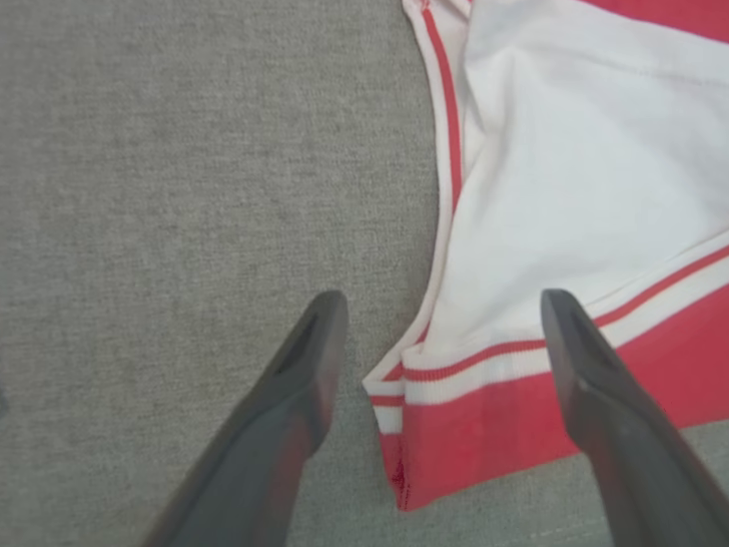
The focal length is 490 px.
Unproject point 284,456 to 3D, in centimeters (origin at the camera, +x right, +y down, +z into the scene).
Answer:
(-1.2, 2.8, 8.0)

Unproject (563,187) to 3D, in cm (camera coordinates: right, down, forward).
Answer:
(6.1, -2.6, 14.3)

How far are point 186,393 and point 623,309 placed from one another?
0.133m

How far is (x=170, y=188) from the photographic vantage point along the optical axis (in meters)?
0.153

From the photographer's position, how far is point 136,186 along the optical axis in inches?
5.99

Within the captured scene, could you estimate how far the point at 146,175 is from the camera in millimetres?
153

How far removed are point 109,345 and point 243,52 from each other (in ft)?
0.307

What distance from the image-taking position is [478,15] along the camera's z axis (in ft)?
0.499

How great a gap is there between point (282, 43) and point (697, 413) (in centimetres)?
18.4

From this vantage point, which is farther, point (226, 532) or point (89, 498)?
point (89, 498)

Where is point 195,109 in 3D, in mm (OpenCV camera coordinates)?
(-50, -49, 155)

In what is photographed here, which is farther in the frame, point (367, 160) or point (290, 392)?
point (367, 160)

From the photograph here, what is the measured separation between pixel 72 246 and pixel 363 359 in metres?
0.087

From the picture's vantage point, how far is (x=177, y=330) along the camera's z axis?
151 millimetres

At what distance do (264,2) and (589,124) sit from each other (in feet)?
0.366

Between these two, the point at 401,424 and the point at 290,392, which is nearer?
the point at 290,392

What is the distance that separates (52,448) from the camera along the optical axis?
5.83 inches

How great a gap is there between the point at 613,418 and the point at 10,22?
0.191 meters

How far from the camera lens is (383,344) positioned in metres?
0.154

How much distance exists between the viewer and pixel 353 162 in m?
0.155

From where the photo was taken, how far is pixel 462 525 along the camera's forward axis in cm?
15.2
